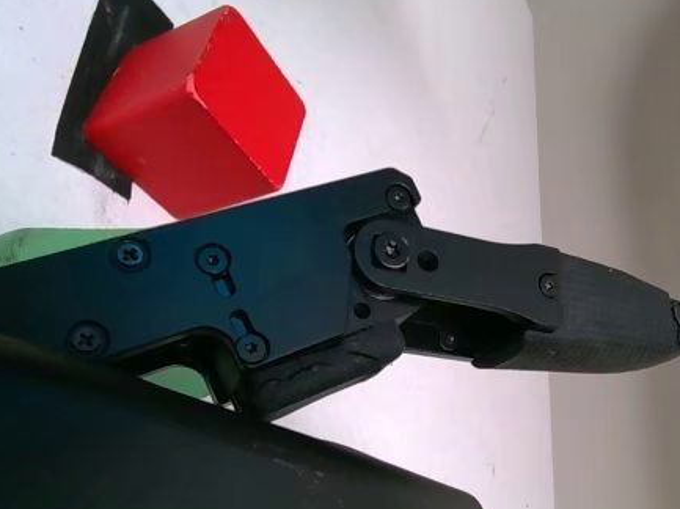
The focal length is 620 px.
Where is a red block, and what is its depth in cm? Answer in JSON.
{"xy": [197, 110], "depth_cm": 18.9}
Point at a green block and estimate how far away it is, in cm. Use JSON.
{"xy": [11, 247], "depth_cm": 13.1}
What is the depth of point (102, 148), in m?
0.209
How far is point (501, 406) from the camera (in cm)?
55.5
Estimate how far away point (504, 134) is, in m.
0.711
